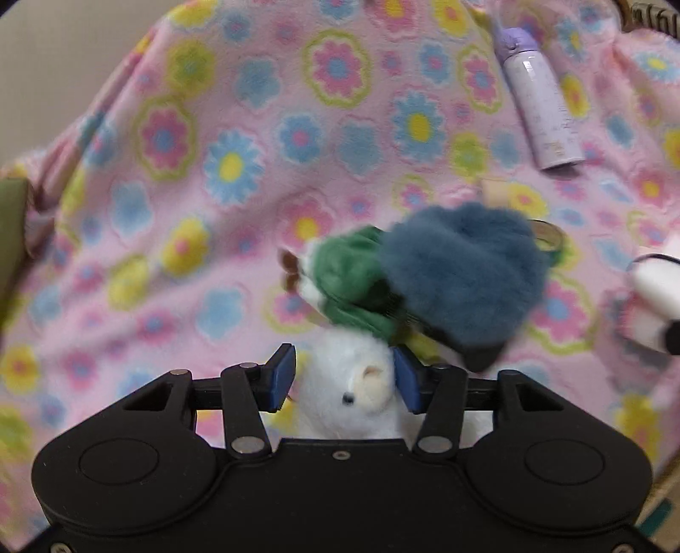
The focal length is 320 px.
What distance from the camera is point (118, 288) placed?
24.4 cm

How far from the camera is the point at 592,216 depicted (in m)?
0.251

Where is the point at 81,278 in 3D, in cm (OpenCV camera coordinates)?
(-26.1, 0.1, 23.8)

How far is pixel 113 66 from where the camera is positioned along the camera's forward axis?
0.713 ft

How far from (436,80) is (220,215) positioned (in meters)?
0.256

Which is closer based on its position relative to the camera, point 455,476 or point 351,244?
point 455,476

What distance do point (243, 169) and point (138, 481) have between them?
269mm

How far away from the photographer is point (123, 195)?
25.6 centimetres

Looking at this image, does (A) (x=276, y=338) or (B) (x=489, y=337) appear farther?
(A) (x=276, y=338)

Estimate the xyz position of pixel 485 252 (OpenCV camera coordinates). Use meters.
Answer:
(0.074, -0.013, 0.153)

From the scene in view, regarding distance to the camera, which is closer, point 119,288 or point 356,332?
point 356,332

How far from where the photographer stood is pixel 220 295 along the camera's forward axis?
258 mm

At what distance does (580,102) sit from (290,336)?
1.480 ft

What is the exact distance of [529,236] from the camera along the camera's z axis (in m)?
0.161

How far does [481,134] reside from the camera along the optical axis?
1.000 feet

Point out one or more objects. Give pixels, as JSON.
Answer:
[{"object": "white plush toy", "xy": [349, 391]}]

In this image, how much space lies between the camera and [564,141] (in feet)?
0.889

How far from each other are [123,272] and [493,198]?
0.342 metres
